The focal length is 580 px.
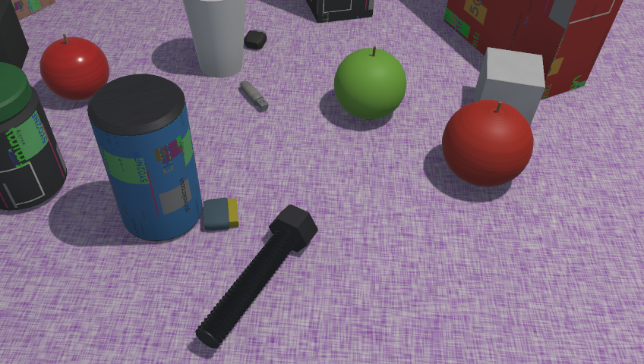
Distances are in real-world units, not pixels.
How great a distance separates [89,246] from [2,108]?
0.123 metres

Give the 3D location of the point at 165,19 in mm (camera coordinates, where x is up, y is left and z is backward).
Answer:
(197, 188, -699)

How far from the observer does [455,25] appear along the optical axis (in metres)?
0.704

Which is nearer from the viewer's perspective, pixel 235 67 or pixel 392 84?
pixel 392 84

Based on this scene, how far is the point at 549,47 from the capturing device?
578 millimetres

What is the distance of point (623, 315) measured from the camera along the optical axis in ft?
1.441

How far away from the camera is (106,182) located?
511mm

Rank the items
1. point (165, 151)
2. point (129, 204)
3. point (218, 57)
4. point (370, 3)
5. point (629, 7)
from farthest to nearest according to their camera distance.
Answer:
point (629, 7), point (370, 3), point (218, 57), point (129, 204), point (165, 151)

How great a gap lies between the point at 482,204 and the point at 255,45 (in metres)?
0.313

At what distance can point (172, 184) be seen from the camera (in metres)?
0.428

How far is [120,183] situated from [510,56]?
1.280 feet

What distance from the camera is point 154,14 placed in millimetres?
707

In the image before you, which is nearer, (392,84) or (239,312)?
(239,312)

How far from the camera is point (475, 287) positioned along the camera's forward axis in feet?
1.479

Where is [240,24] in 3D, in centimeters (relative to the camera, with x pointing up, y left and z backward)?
(16.0, 8.3, -58.7)

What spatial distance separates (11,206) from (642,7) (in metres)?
0.780

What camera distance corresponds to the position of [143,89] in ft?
1.341
